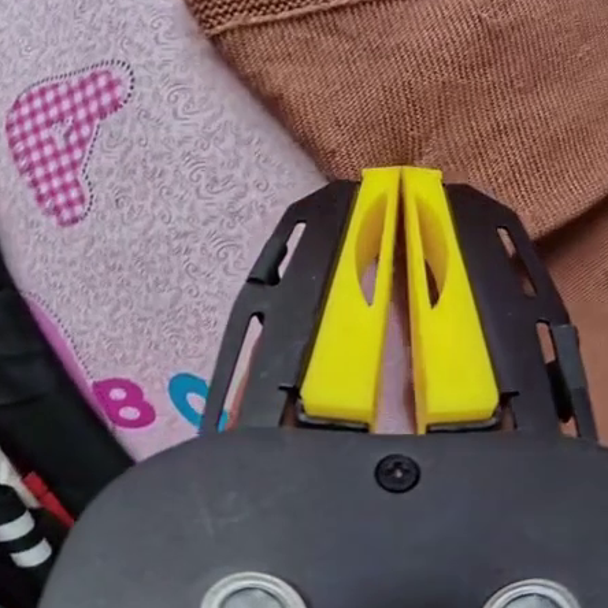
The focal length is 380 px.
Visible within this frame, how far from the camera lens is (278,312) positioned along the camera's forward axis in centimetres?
8.5

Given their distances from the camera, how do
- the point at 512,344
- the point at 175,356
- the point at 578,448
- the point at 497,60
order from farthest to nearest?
the point at 175,356
the point at 497,60
the point at 512,344
the point at 578,448

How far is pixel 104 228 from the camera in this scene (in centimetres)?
19.5

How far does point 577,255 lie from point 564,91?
91 mm

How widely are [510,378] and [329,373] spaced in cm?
3.4

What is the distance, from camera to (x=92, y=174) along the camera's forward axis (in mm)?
186

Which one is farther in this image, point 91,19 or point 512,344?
point 91,19

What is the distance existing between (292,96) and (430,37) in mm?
68

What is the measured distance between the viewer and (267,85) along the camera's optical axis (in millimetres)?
151

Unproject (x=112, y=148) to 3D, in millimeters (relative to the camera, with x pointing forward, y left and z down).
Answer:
(178, 102, -72)

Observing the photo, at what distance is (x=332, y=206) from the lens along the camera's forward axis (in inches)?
4.09

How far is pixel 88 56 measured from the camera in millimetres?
161

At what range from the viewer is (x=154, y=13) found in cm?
14.9

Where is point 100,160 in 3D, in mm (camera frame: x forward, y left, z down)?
(182, 110, -66)

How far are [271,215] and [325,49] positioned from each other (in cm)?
8.1

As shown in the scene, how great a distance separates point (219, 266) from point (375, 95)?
0.364 feet

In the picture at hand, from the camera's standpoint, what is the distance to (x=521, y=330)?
0.073 m

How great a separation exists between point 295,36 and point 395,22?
46 mm

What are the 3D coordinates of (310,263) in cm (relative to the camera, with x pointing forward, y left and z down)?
(9.2, -0.1, -0.9)

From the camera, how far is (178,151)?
0.572 ft

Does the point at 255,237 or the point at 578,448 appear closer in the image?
the point at 578,448

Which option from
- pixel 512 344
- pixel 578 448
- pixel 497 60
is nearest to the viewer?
pixel 578 448

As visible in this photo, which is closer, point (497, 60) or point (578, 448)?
point (578, 448)
